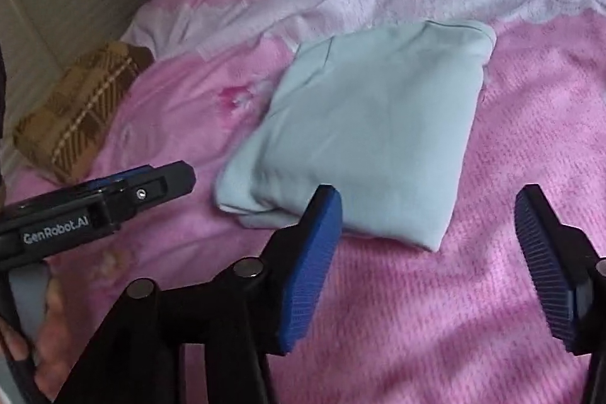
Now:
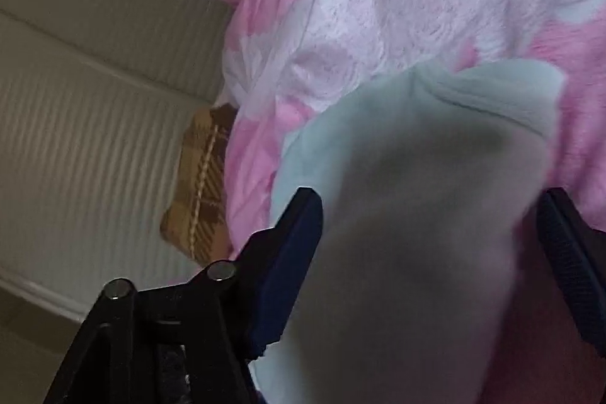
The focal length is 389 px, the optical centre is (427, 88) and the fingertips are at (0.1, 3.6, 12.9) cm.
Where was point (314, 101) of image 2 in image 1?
[295, 45]
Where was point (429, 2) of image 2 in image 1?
[419, 11]
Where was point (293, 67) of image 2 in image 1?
[298, 18]
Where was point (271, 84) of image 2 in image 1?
[259, 27]
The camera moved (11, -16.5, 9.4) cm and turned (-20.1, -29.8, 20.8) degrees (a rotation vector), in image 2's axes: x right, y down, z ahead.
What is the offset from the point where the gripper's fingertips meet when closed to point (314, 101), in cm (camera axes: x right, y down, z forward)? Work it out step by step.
In image 1: (295, 45)
Lens distortion: small
With the camera's turn undone = (295, 45) rotated by (20.1, 29.8, -20.8) degrees = (465, -83)
Shift in y = -83 - 101 = -184 px
Pixels from centre = -83 - 88 = -171 px
Depth = (focal length * move down - pixels from centre * move ahead) / shift = (389 * (-16.5) - (-171) * 9.4) / (-184) = (-6418.5 - (-1607.4)) / (-184) = -4811.1 / (-184) = 26.1 cm
Right of the camera ~ -7.8 cm
Down from the camera ~ 0.9 cm
From the fingertips = (right, down, depth) - fingertips = (-7.8, 0.9, 26.1) - (0.1, 3.6, 12.9) = (-7.9, -2.7, 13.2) cm
Between the fingers? no
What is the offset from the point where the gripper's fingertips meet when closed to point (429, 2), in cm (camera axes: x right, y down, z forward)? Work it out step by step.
In image 1: (419, 11)
Lens distortion: small
With the camera's turn undone = (419, 11) rotated by (20.1, 29.8, -20.8) degrees = (585, -202)
Shift in y = -202 - 2 = -204 px
Pixels from centre = -202 - 88 = -290 px
Depth = (focal length * move down - pixels from centre * move ahead) / shift = (389 * (-16.5) - (-290) * 9.4) / (-204) = (-6418.5 - (-2726)) / (-204) = -3692.5 / (-204) = 18.1 cm
Right of the camera = (x - centre x) * depth / focal length = (429 - 427) * 18.1 / 389 = 0.1 cm
Down from the camera = (y - centre y) * depth / focal length = (2 - 88) * 18.1 / 389 = -4.0 cm
From the fingertips = (right, down, depth) - fingertips = (0.1, -4.0, 18.1) - (0.1, 3.6, 12.9) = (0.0, -7.6, 5.2) cm
Between the fingers? no
